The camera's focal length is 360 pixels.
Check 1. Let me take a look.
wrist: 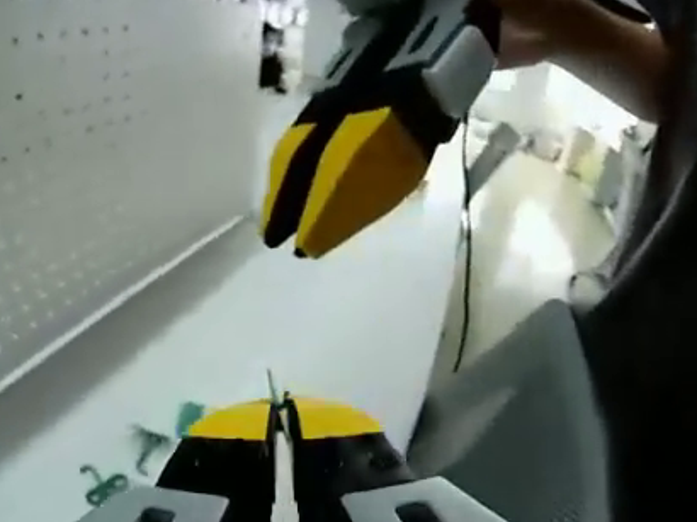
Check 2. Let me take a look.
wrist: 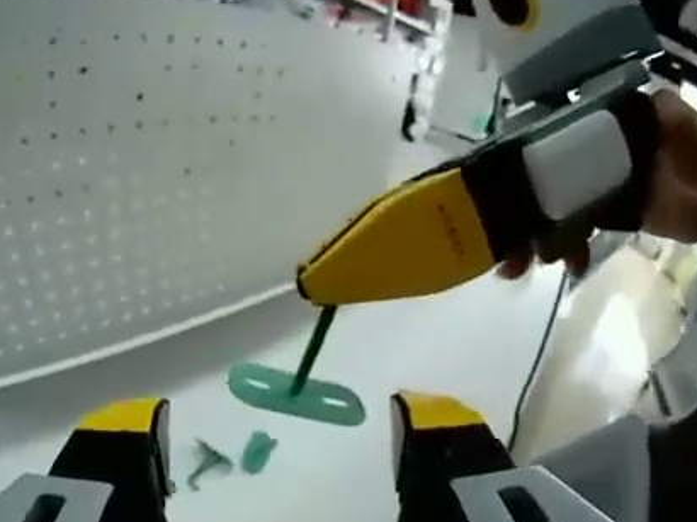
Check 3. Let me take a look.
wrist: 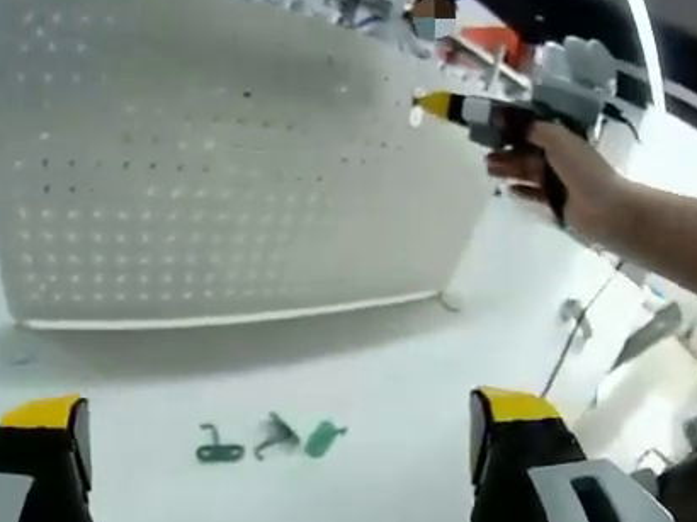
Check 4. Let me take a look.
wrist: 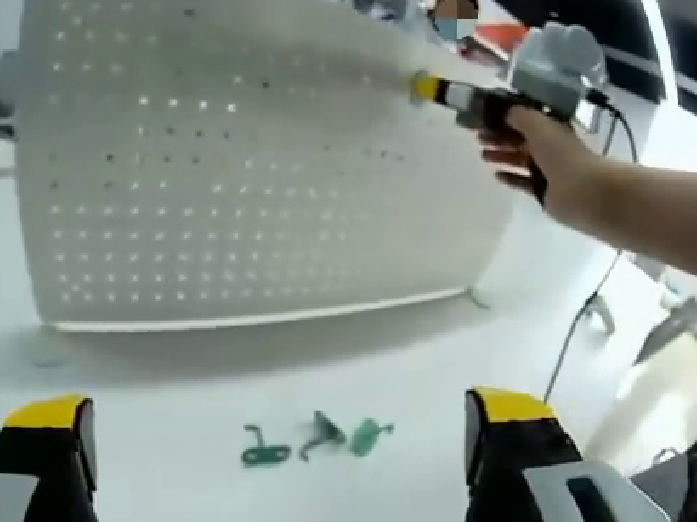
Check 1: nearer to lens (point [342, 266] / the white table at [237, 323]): the white table at [237, 323]
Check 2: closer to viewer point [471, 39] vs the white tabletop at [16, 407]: the white tabletop at [16, 407]
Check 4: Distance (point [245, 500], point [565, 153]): 37.2 cm
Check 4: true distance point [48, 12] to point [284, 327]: 42.8 cm
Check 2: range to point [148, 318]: 36.7 cm
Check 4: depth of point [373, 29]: 30.3 cm
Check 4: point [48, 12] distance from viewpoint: 15.0 cm
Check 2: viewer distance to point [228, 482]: 27.0 cm
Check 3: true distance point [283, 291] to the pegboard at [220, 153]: 21.0 cm
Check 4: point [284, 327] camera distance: 45.2 cm
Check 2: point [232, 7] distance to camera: 26.2 cm
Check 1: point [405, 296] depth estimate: 51.8 cm
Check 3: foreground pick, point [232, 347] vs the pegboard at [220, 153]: the pegboard at [220, 153]
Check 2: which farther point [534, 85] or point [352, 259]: point [534, 85]
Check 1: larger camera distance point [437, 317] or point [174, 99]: point [437, 317]
